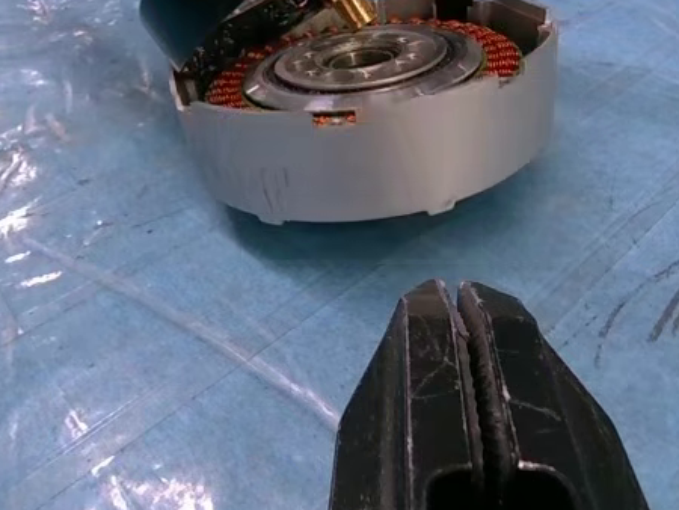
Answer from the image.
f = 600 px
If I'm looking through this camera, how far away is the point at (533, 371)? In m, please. The point at (533, 371) appears at a camera distance of 0.071 m.
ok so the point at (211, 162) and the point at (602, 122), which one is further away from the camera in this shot Of the point at (211, 162) and the point at (602, 122), the one with the larger depth is the point at (602, 122).
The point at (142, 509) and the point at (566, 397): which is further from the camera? Looking at the point at (142, 509) and the point at (566, 397), the one further back is the point at (142, 509).
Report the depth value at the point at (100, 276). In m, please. From the lens, the point at (100, 276) is about 0.151 m away.
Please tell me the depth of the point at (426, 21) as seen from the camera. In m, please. The point at (426, 21) appears at a camera distance of 0.168 m.
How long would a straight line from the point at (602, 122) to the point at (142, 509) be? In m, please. The point at (602, 122) and the point at (142, 509) sit about 0.153 m from each other.
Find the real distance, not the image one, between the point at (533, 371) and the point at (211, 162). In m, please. The point at (211, 162) lies at a distance from the point at (533, 371) of about 0.082 m.
